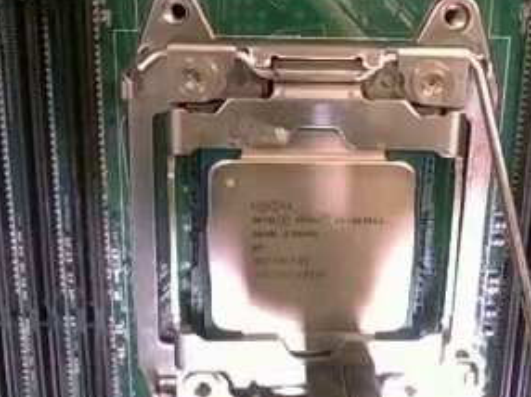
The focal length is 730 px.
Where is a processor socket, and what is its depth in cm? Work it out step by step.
Pixel: (309, 240)
Edge pixels: (208, 253), (414, 253)
Size in pixels = 414 − 208 = 206 px
Physical size ≈ 4.3 cm
Depth = focal length × physical size / size in pixels = 730 × 4.3 / 206 = 15.2 cm
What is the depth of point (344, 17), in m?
0.15
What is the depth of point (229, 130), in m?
0.15
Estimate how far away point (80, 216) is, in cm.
15.6
